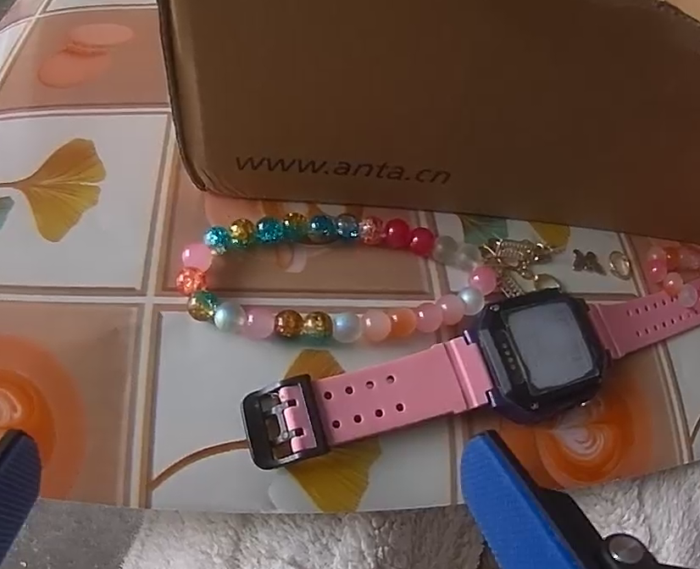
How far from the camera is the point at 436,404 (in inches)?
6.21

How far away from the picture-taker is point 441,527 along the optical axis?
0.565 ft

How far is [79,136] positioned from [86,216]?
0.155 ft

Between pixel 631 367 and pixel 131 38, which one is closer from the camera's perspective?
pixel 631 367

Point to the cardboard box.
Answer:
(482, 82)

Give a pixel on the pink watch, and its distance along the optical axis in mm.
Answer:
(541,353), 165 mm

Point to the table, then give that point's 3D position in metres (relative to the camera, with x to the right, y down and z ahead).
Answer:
[41, 268], at (-0.110, -0.006, 0.165)

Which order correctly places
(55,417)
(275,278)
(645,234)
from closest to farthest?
(55,417), (275,278), (645,234)

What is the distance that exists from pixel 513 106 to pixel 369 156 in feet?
0.174

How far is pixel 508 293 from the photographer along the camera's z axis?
193 mm

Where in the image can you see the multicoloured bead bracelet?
[330,277]

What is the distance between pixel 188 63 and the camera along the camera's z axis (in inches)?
5.44

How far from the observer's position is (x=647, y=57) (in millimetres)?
135

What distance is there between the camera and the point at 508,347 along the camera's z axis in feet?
0.541

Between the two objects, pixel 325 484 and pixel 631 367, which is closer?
pixel 325 484

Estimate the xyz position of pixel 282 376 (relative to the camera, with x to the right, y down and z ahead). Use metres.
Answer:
(-0.021, 0.029, 0.162)

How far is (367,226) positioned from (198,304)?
0.067 m

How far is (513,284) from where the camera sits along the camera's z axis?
19.6cm

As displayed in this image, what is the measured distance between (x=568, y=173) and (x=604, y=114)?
3.1 cm

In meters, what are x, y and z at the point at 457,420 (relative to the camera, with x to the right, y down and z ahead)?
(0.036, 0.044, 0.165)

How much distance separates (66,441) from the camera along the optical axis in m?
0.138
